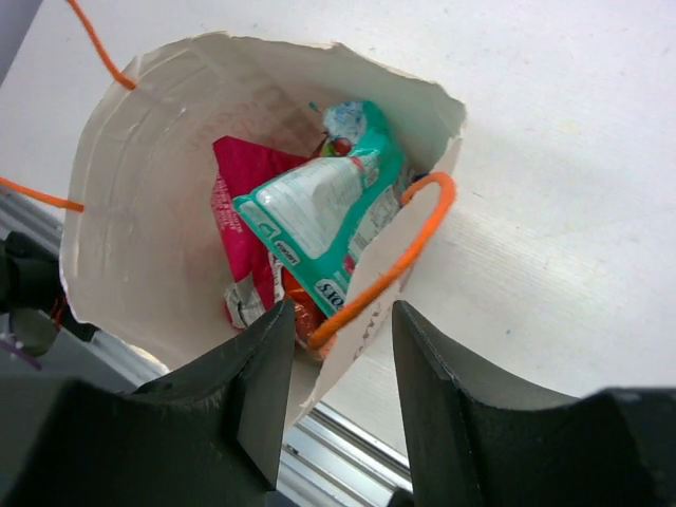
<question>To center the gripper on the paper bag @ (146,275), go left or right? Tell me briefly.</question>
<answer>My answer: left.</answer>
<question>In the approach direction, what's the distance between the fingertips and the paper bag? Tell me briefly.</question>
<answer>8.5 centimetres or so.</answer>
